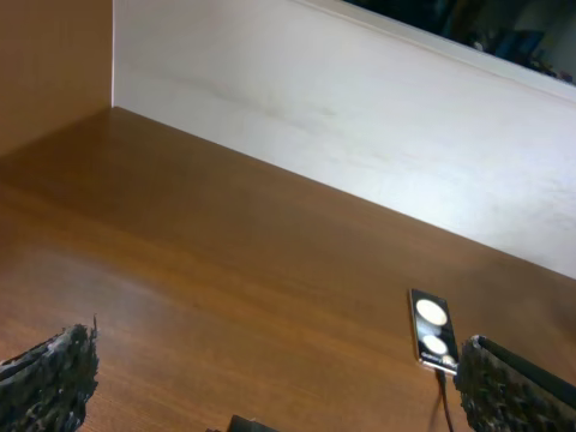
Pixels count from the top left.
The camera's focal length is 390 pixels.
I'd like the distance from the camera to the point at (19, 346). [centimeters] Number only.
42.0

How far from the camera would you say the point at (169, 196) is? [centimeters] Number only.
72.9

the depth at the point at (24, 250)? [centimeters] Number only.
52.5

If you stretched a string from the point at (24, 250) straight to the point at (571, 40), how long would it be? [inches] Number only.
53.2

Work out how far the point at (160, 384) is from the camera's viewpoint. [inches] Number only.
17.1

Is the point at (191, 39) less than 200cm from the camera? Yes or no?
yes

